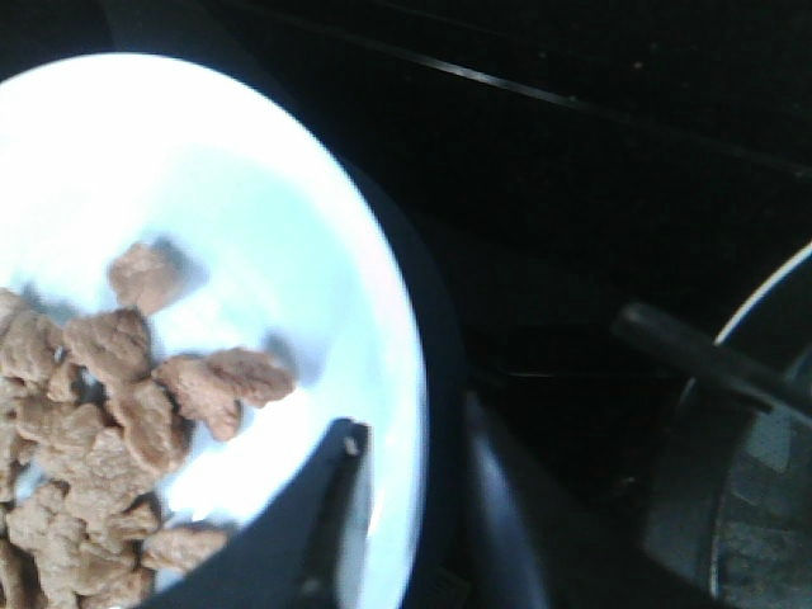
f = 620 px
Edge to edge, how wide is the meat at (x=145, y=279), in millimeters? 18
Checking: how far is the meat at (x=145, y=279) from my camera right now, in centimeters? 16.7
